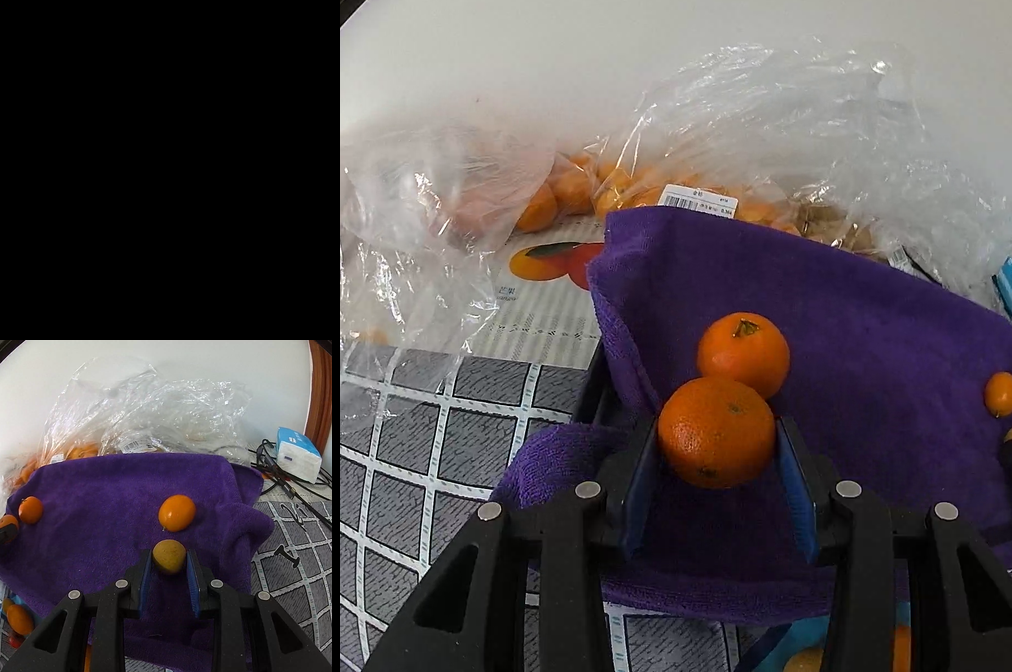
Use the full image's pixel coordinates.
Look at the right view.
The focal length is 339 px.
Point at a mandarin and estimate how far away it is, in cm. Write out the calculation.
Location: (743, 354)
Opposite edges: (703, 335), (789, 367)
Span in the image = sqrt((789 - 703)^2 + (367 - 335)^2) = 92 px
Actual span: about 4.1 cm
Depth = focal length * actual span / span in the image = 339 * 4.1 / 92 = 15.1 cm
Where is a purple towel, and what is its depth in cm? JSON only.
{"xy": [877, 354], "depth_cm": 20.4}
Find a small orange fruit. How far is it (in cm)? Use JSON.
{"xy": [1001, 394], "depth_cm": 18.1}
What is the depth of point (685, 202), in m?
0.230
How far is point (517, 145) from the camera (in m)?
0.202
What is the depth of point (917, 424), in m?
0.170
